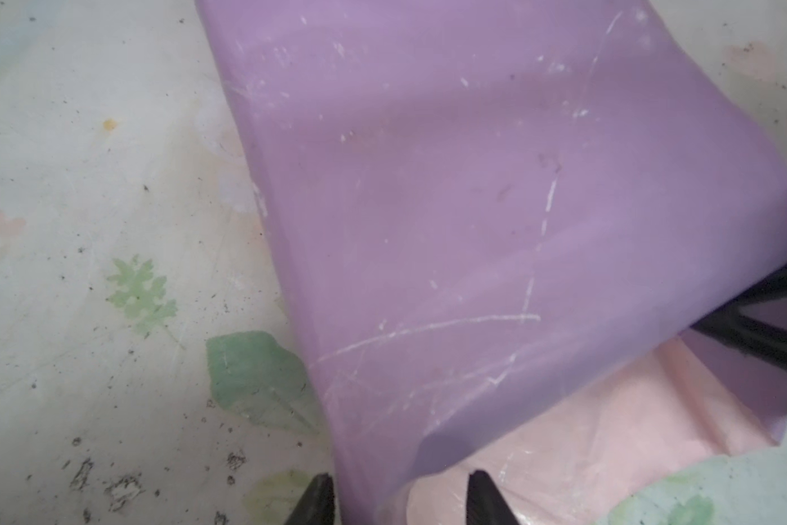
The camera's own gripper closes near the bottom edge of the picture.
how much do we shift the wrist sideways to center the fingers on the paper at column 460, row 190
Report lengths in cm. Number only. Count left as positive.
-1.6
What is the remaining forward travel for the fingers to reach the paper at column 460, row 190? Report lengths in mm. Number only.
33
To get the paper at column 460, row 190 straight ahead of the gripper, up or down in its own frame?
up
